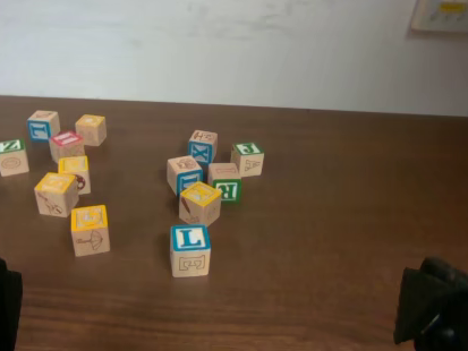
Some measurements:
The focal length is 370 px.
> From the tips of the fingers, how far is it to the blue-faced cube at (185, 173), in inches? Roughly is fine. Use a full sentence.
The separation between the fingertips and the blue-faced cube at (185, 173) measures 12 in.
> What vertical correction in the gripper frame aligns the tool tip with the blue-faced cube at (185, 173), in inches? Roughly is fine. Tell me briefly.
It's 5 in down in the gripper's frame.
